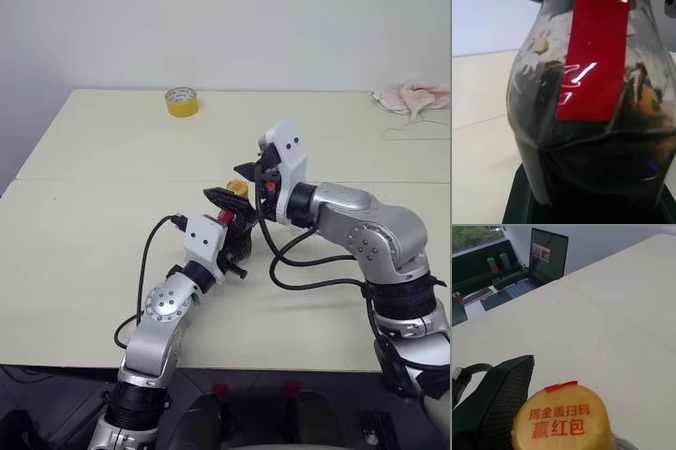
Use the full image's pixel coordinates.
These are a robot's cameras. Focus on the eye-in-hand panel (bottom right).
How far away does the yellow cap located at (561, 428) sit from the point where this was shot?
About 6 centimetres.
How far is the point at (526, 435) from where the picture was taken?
About 6 centimetres.
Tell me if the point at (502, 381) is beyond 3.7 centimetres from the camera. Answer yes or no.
Yes.
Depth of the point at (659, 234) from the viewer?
About 71 centimetres.
